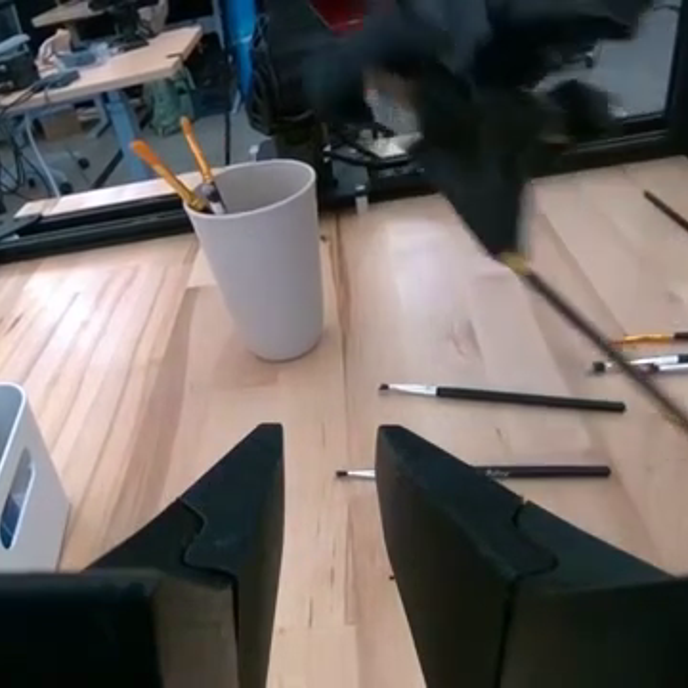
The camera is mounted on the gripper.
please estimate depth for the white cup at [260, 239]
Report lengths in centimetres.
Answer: 36.4 centimetres
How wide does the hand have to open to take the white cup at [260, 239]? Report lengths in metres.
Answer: 0.067 metres
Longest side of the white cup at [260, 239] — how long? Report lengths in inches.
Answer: 5.2 inches
